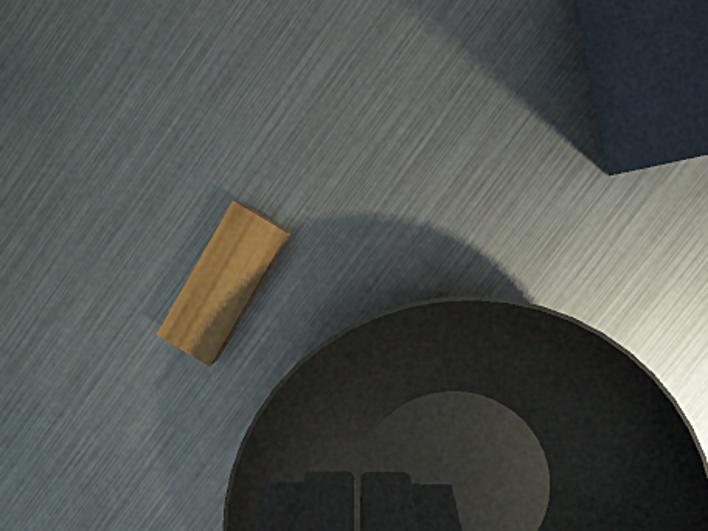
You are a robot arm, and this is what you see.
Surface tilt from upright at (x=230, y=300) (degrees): 90
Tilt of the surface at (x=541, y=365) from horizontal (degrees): 43
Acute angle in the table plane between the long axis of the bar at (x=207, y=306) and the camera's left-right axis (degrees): 59
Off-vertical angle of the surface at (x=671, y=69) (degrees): 0
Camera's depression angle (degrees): 86
